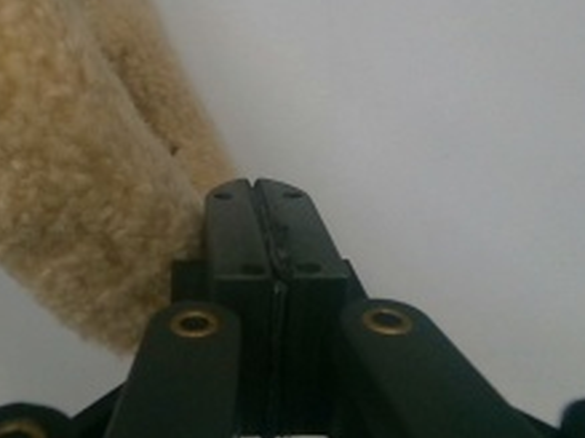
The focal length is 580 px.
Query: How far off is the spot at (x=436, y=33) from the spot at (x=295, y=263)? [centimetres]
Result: 17.8 centimetres.
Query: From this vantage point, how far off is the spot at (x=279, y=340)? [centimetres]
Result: 8.3 centimetres.
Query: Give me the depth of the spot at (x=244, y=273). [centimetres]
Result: 8.2 centimetres.
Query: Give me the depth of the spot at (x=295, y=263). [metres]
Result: 0.084 metres.
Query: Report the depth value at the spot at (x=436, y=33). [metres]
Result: 0.234 metres.
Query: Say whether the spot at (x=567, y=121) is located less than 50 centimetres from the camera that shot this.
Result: Yes.
